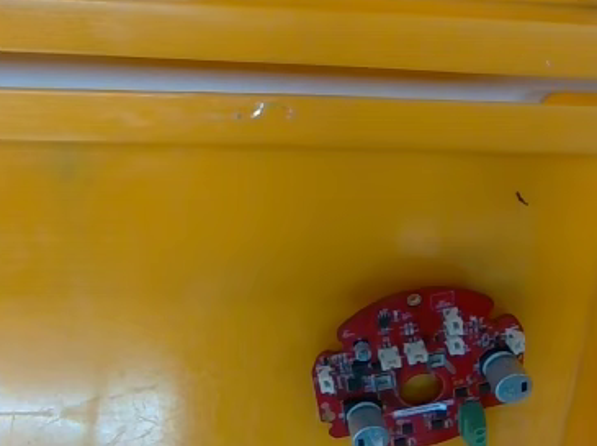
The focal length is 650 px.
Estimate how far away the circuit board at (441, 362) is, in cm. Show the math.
Physical size ≈ 8.9 cm
Edges: (315, 388), (524, 346)
Size in the image = √((524 − 315)² + (388 − 346)²) = 213 px
Depth = focal length × physical size / size in the image = 650 × 8.9 / 213 = 27.2 cm
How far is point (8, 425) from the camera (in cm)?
27.8
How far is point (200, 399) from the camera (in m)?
0.28
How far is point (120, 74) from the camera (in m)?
0.19
